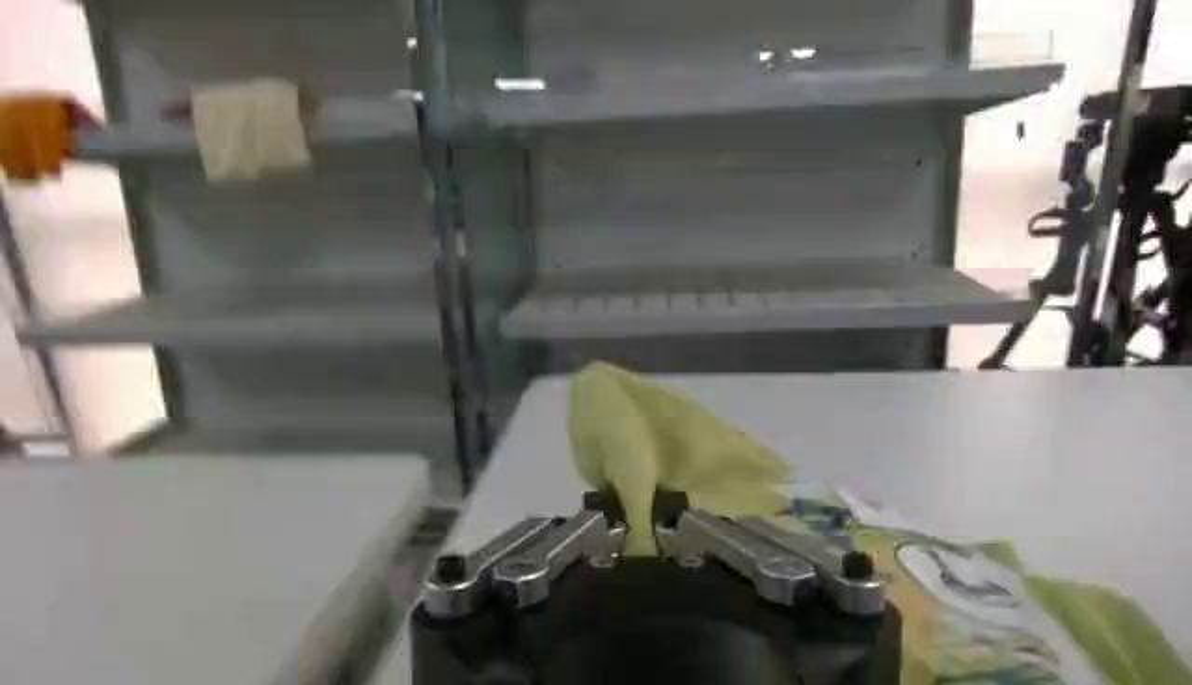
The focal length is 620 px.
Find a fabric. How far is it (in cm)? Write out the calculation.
Location: (246, 112)
Opposite edges: (198, 138), (302, 120)
Apparent size = √((302 − 198)² + (138 − 120)²) = 106 px
True size ≈ 18.6 cm
Distance = focal length × true size / apparent size = 620 × 18.6 / 106 = 108.8 cm
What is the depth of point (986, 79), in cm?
92.9
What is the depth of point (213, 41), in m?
1.381
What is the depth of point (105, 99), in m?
1.410
